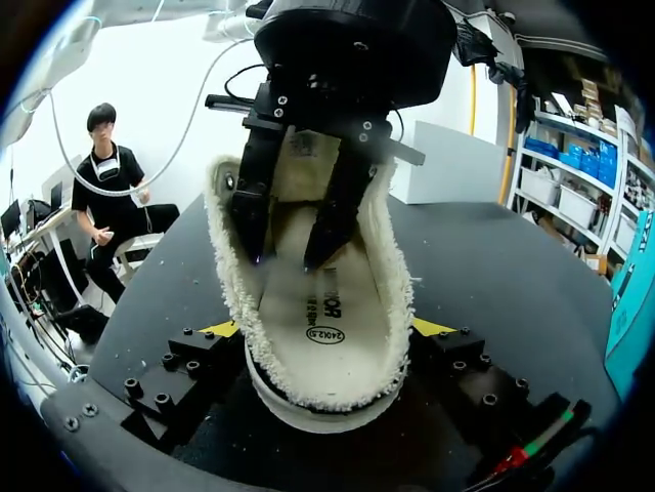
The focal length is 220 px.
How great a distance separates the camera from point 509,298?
13.8 cm

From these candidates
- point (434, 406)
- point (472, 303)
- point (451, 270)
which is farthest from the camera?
point (451, 270)

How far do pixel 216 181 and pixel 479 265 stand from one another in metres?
0.241

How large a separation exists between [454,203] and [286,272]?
1.185 ft

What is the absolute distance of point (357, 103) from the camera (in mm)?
92

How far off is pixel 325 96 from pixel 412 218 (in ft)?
0.761

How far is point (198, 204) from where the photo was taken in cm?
33.7

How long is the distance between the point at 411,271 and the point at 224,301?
0.155m

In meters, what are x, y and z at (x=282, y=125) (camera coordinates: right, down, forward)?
(-0.025, -0.063, 0.102)

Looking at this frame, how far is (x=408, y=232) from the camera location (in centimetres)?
24.6

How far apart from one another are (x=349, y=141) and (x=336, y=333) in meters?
0.098

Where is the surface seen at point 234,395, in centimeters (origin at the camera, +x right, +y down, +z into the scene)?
(-4.8, 7.7, 8.2)

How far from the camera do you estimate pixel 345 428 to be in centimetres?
6.1

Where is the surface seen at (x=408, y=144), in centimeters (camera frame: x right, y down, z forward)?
(12.6, -15.7, 29.9)

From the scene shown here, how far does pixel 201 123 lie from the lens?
1.051 m

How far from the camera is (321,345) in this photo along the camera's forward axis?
88 mm

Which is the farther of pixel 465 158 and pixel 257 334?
pixel 465 158

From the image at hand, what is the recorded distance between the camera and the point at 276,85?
0.086 metres

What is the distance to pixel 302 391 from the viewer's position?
0.208ft

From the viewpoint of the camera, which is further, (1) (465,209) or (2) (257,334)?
(1) (465,209)

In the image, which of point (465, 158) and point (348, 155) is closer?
point (348, 155)

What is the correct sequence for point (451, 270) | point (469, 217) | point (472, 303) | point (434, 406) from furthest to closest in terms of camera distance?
point (469, 217) → point (451, 270) → point (472, 303) → point (434, 406)

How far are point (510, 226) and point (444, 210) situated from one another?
0.461 feet
